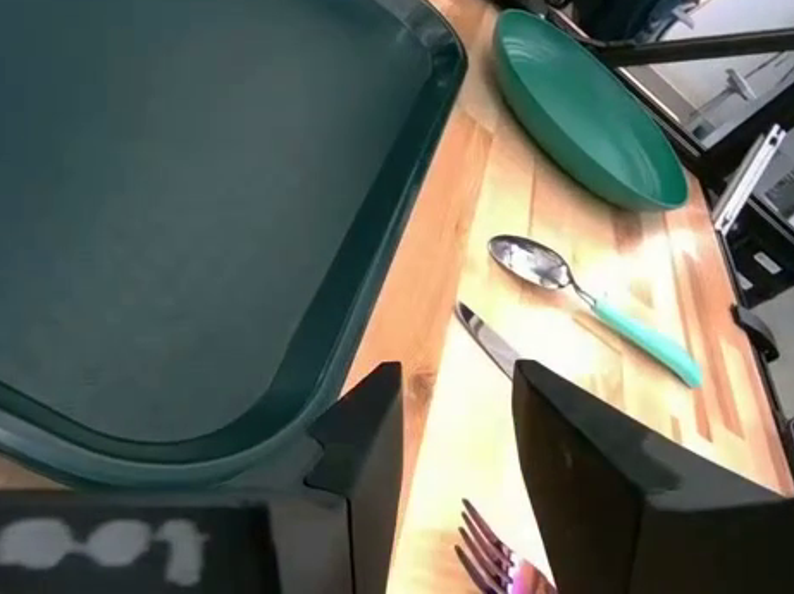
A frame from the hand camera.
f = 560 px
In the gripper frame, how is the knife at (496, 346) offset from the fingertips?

Right by 35 mm, down by 81 mm and forward by 186 mm.

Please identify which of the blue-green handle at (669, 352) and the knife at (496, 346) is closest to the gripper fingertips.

The knife.

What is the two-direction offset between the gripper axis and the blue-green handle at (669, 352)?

Right by 174 mm and down by 125 mm.

